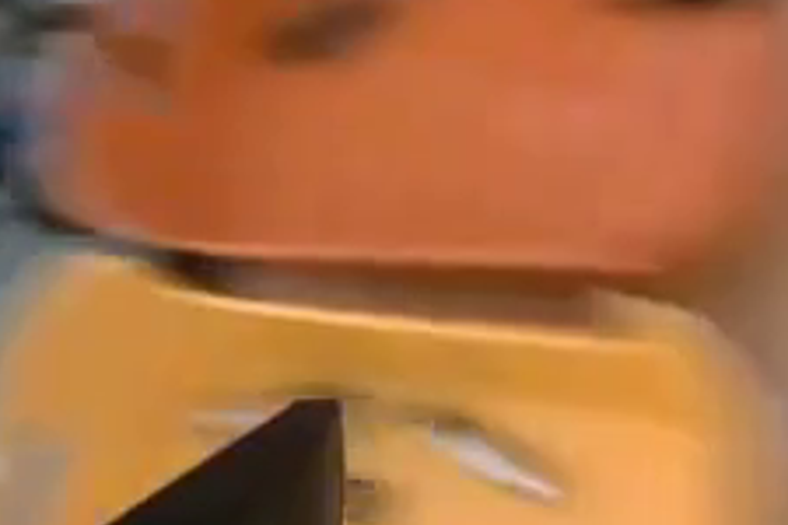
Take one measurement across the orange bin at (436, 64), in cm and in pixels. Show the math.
Real span ≈ 19.8 cm
Opposite edges: (117, 5), (779, 5)
Span in pixels = 779 - 117 = 662 px
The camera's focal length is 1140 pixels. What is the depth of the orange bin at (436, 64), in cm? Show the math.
Depth = focal length * real span / span in pixels = 1140 * 19.8 / 662 = 34.1 cm
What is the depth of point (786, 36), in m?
0.331
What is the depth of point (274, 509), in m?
0.079
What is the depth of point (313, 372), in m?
0.345
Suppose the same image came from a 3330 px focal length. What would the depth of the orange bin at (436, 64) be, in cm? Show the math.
Depth = focal length * real span / span in pixels = 3330 * 19.8 / 662 = 99.6 cm
